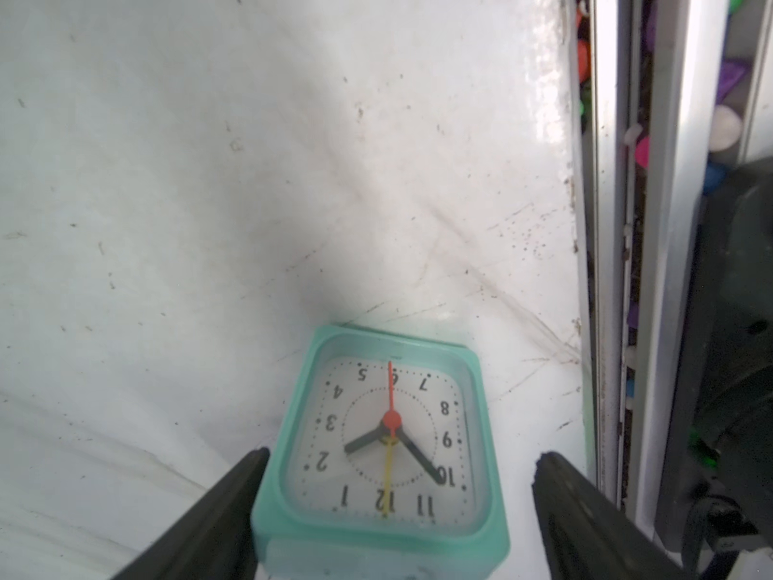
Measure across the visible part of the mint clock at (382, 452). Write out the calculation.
Actual size ≈ 6.0 cm
Opposite edges: (272, 452), (494, 452)
Size in pixels = 494 - 272 = 222 px
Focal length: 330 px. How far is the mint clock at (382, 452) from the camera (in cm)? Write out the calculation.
Distance = focal length × actual size / size in pixels = 330 × 6.0 / 222 = 8.9 cm
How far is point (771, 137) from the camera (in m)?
0.089
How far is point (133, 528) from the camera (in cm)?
19.5
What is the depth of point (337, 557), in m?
0.071
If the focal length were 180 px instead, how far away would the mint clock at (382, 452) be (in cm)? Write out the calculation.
Distance = focal length × actual size / size in pixels = 180 × 6.0 / 222 = 4.9 cm
